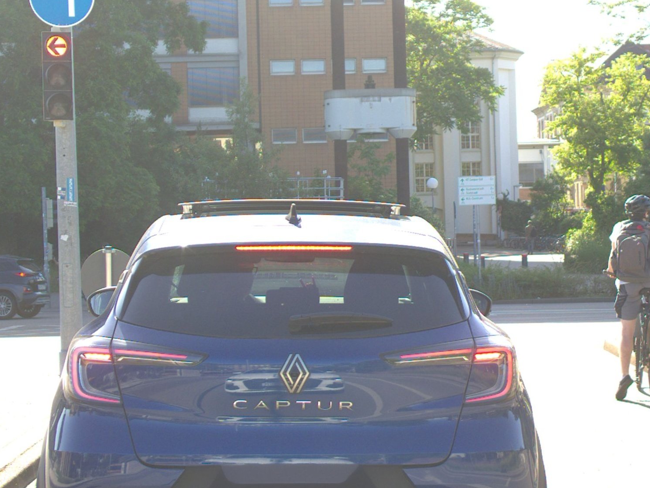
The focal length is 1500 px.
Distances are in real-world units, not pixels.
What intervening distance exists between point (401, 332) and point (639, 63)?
2966 inches

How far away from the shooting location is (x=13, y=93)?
175 feet

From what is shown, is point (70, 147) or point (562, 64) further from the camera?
point (562, 64)

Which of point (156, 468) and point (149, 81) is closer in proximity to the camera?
point (156, 468)

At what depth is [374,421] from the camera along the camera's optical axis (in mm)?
4901

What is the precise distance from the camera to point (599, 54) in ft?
261

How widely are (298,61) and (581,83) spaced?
588 inches

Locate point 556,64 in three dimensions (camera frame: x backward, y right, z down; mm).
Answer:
(-78196, 12120, -9332)

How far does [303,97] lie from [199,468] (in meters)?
75.2

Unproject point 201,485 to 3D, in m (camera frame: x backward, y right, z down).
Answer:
(-4.90, -0.40, 0.78)

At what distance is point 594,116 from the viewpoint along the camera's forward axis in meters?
76.6

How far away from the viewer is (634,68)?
261 ft

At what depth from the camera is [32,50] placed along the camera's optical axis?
169ft

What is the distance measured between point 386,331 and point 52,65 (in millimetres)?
48409

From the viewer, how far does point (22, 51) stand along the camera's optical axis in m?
56.0

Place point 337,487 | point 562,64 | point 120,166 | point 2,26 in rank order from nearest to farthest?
point 337,487 < point 2,26 < point 120,166 < point 562,64

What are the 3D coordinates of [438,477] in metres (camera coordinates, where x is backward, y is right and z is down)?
(-4.87, 0.37, 0.75)

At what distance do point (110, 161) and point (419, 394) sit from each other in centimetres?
5072

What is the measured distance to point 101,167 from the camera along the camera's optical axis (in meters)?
62.1

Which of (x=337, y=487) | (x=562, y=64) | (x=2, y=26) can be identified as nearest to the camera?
(x=337, y=487)

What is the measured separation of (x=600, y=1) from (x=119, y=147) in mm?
25955

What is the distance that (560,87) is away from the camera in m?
79.1

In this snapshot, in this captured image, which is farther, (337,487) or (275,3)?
(275,3)
